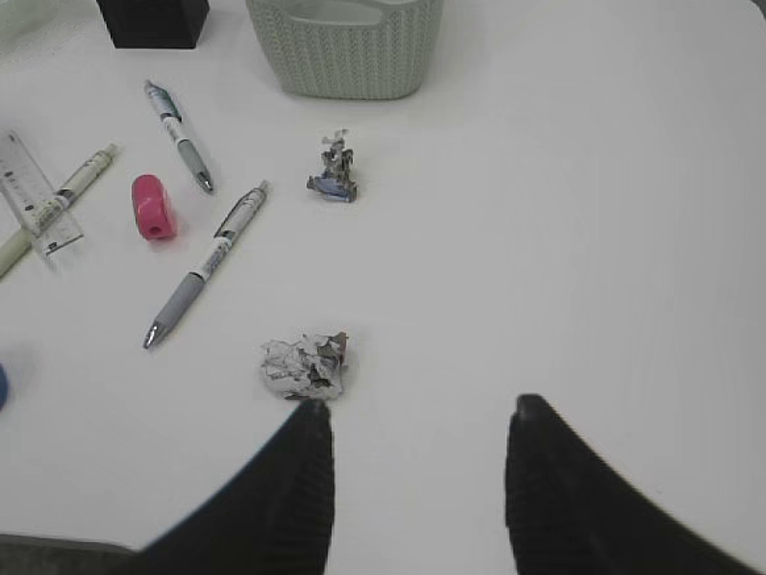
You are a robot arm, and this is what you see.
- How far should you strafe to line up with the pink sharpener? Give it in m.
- Left: 0.165 m
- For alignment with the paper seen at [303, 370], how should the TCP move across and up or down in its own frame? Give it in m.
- Left: 0.059 m and down: 0.118 m
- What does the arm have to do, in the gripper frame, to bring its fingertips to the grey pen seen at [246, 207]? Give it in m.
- Left: 0.113 m, down: 0.067 m and forward: 0.335 m
